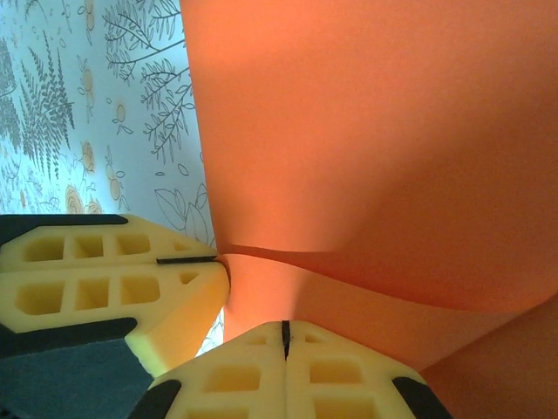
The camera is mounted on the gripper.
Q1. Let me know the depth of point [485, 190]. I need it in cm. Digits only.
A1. 6.1

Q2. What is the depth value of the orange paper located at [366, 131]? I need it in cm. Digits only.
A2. 7.6

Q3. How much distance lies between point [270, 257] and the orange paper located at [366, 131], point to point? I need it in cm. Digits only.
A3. 4.8

